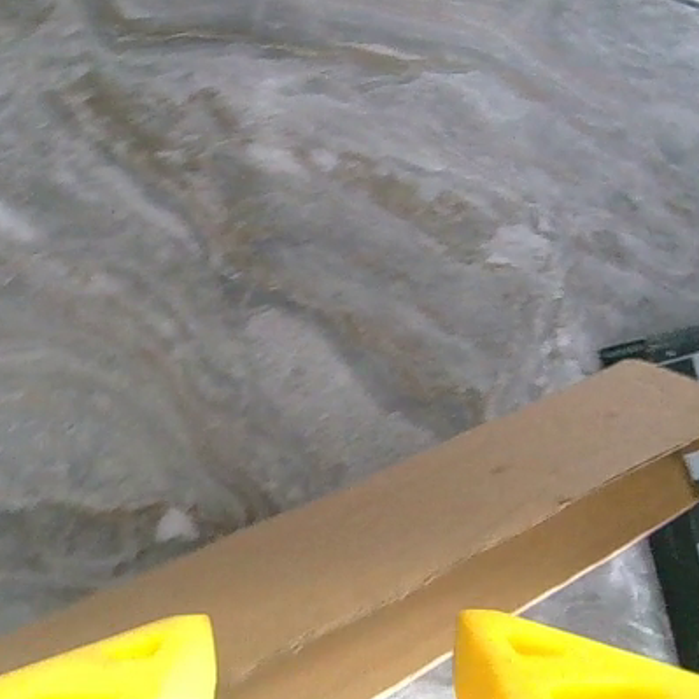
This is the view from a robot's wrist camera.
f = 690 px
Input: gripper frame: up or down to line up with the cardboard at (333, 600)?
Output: Move the gripper down.
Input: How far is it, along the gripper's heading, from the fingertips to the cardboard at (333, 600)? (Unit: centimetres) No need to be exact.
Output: 8 cm from the fingertips.
